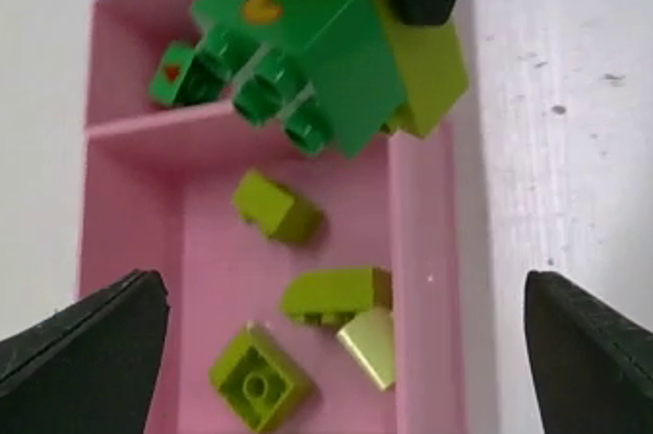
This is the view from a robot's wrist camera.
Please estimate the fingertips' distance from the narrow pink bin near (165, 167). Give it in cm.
28.4
